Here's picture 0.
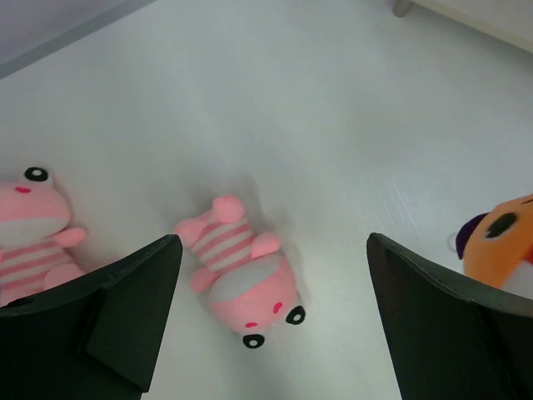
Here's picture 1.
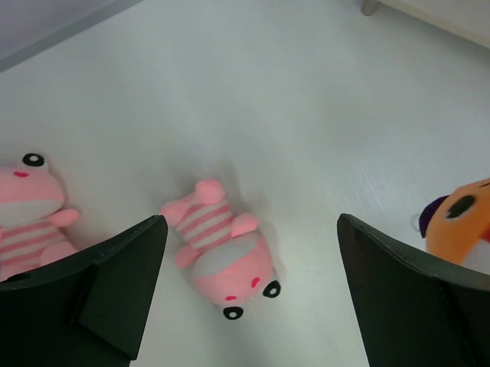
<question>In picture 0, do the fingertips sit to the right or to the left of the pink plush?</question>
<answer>right</answer>
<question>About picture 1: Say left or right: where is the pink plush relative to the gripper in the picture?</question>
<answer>left</answer>
